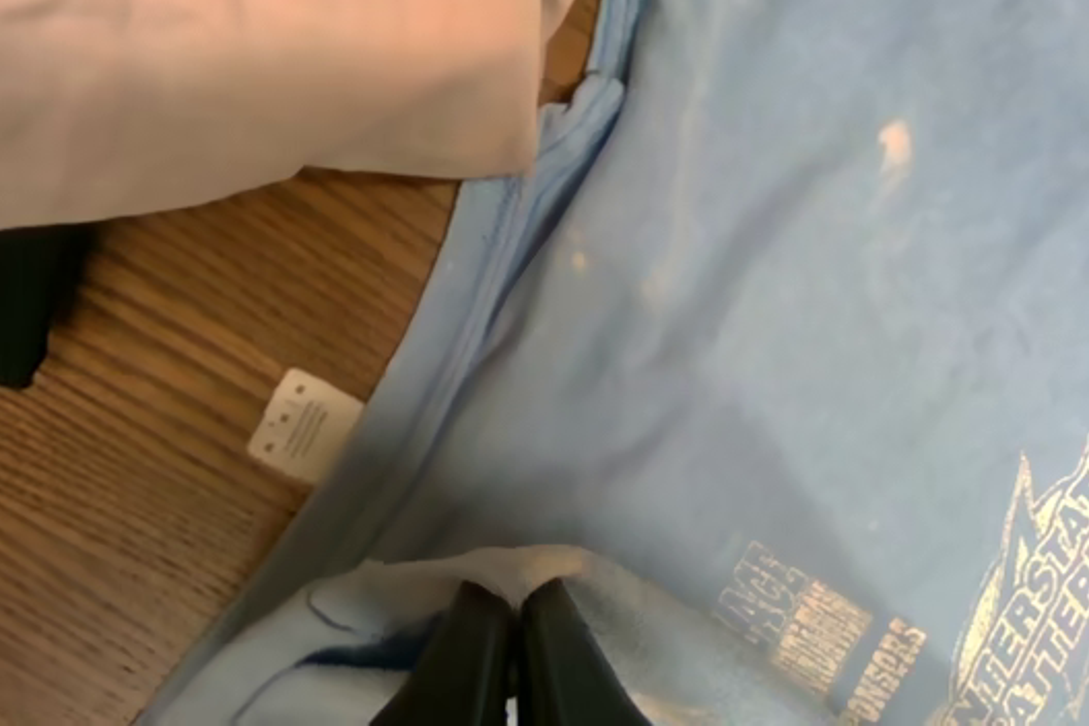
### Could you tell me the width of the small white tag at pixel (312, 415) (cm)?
2.2

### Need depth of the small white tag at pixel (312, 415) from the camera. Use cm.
18.1

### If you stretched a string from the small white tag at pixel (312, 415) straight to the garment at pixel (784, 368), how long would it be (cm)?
13.8

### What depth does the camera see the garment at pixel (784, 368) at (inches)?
7.9

